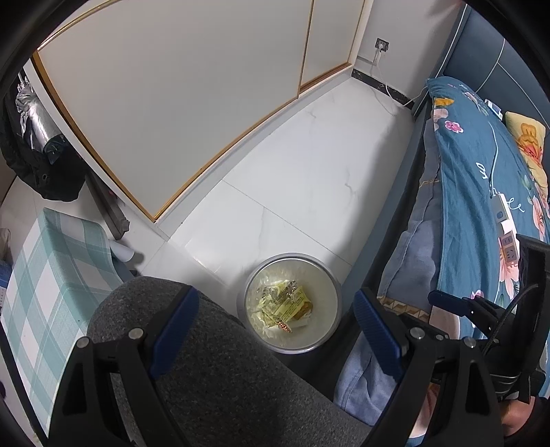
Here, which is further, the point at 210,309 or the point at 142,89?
the point at 142,89

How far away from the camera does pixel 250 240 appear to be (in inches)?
26.90

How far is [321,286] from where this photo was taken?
482 millimetres

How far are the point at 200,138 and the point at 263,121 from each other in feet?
1.025

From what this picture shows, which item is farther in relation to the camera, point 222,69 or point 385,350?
point 222,69

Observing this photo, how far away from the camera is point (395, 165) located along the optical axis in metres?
0.845

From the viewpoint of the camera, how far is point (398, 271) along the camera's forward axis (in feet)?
0.917

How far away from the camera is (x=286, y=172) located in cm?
78.7

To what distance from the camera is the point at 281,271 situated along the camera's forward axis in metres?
0.517

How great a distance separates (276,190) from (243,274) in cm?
32.1

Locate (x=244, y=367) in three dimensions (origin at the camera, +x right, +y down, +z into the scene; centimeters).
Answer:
(-2.1, 9.0, 12.2)

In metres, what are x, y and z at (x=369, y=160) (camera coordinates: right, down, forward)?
(0.422, -0.331, 0.842)

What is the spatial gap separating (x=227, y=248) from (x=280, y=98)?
0.606m

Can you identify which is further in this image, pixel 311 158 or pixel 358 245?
pixel 311 158

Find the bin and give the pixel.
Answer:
(335, 303)

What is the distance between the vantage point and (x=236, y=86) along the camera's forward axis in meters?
0.481

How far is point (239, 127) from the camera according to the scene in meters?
0.634

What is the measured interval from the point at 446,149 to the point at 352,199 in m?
0.443
